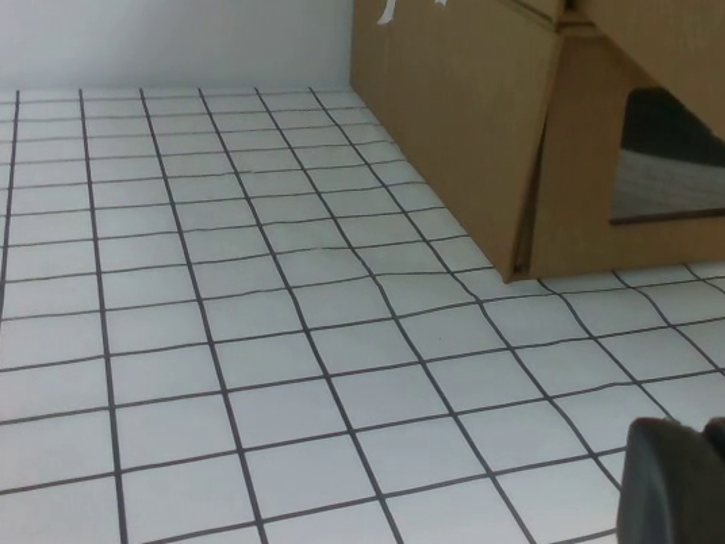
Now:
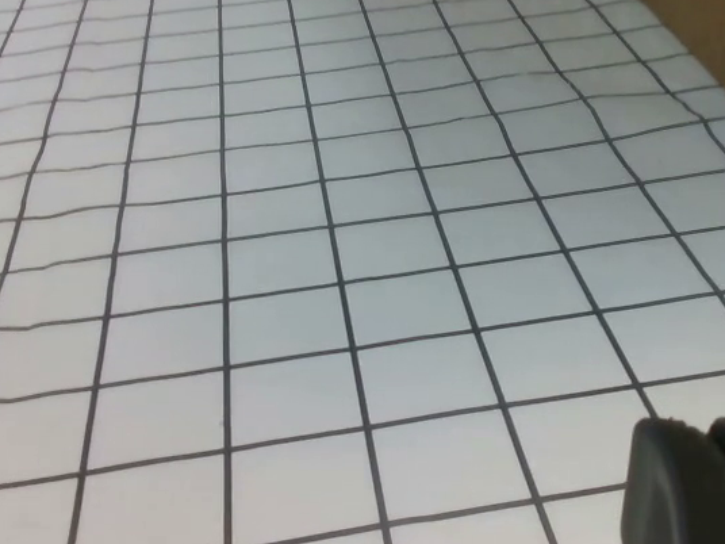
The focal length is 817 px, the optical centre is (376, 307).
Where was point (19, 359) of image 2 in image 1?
out of view
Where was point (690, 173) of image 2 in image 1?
[467, 352]
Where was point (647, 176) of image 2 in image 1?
[429, 355]
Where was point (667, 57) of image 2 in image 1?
[448, 238]
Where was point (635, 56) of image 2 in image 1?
[420, 235]
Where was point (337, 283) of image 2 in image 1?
[113, 472]
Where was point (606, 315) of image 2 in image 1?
[388, 501]
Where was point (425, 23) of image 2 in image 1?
[225, 193]
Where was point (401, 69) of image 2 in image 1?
[198, 238]
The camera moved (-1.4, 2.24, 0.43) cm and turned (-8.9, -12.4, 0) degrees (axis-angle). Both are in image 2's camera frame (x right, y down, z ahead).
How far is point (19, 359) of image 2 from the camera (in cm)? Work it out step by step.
In image 1: out of view, so can't triangulate
Depth by eye ≈ 31.2 cm
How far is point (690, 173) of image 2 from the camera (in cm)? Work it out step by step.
In image 1: (467, 352)
Lens distortion: small
Corrected for the turn = (467, 352) rotated by (8.9, 12.4, 0) degrees = (654, 223)
Parallax in y = 223 − 173 = 50 px
Pixels from centre = 223 − 307 = -84 px
Depth = (focal length × move down − pixels from centre × move ahead) / parallax = (817 × 2.24 − (-84) × 0.43) / 50 = (1830.08 − (-36.12)) / 50 = 1866.2 / 50 = 37.3 cm
